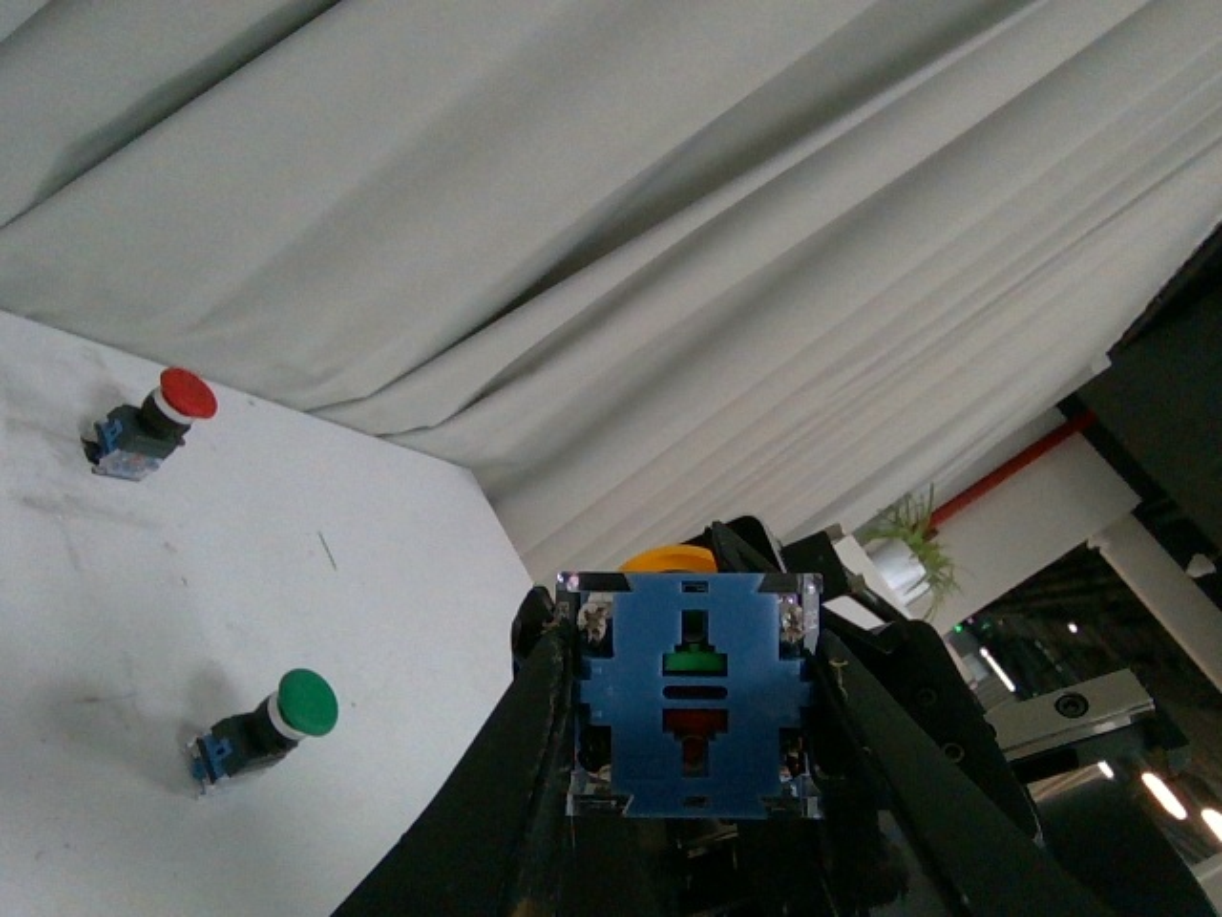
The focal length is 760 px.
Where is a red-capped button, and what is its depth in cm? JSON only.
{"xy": [184, 390], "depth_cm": 46.2}
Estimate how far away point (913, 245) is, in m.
0.892
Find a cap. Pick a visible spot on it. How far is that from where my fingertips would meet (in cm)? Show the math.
Where the fingertips would meet: at (679, 629), depth ≈ 10.2 cm
Cap: at (308, 702), depth ≈ 38.7 cm
Forward = object depth − fingertip depth = 38.7 − 10.2 = 28.5 cm
Right of the fingertips ≈ -16.5 cm
Down from the fingertips ≈ 9.8 cm
Straight-line distance = √(forward² + right² + down²) = √(28.5² + (-16.5)² + 9.8²) = 34.4 cm
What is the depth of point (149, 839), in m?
0.355
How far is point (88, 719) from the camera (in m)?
0.366
